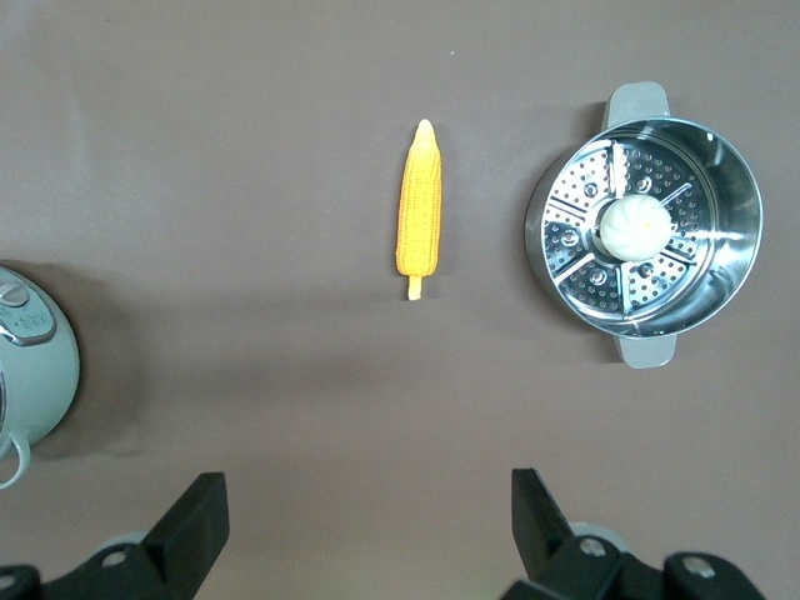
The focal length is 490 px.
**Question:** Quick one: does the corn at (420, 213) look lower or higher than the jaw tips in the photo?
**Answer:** higher

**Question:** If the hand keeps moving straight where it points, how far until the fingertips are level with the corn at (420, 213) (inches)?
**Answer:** 15.9 inches

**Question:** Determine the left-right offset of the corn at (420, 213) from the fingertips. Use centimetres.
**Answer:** right by 3.5 centimetres

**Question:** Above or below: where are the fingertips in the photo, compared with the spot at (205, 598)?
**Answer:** above

